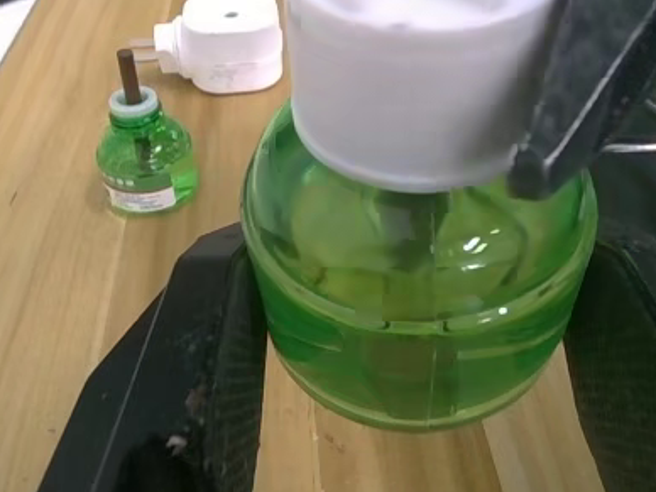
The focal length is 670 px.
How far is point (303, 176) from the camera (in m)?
0.068
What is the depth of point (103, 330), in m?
0.266
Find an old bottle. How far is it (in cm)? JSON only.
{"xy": [139, 158], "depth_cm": 30.6}
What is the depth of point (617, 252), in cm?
7.5
